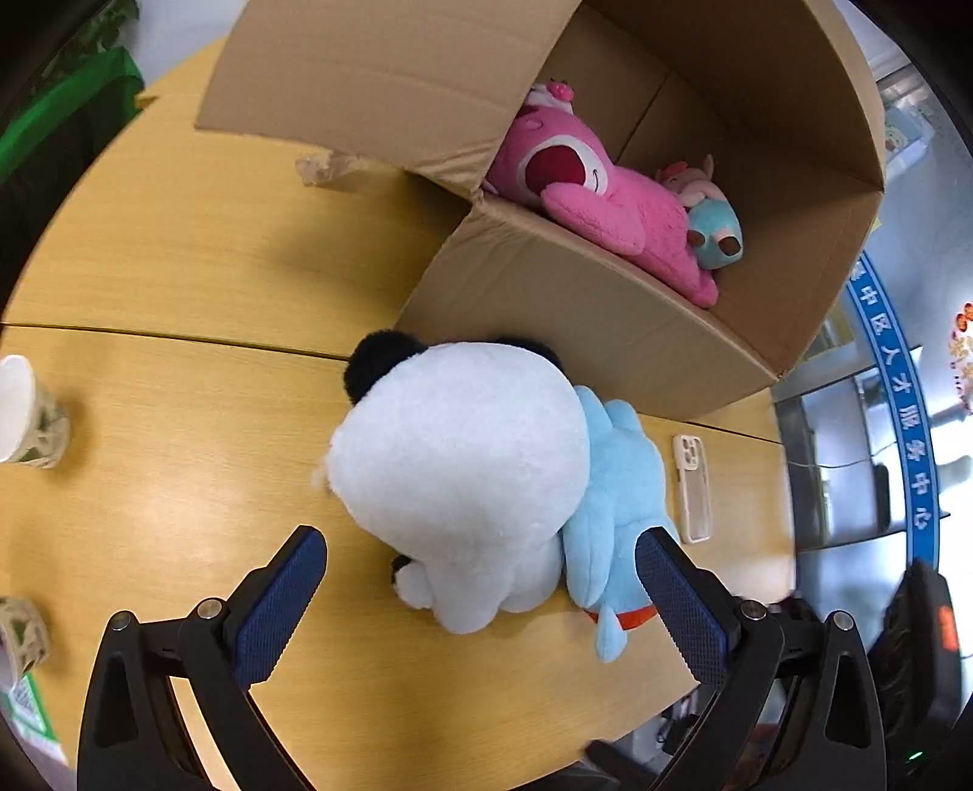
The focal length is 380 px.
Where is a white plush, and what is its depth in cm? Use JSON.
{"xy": [461, 460], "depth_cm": 18.6}
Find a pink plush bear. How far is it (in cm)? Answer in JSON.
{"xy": [552, 166], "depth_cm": 27.6}
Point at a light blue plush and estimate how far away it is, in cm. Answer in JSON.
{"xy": [623, 501], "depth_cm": 27.0}
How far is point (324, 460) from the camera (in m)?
0.255
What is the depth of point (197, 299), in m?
0.232
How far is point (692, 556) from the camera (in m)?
0.430
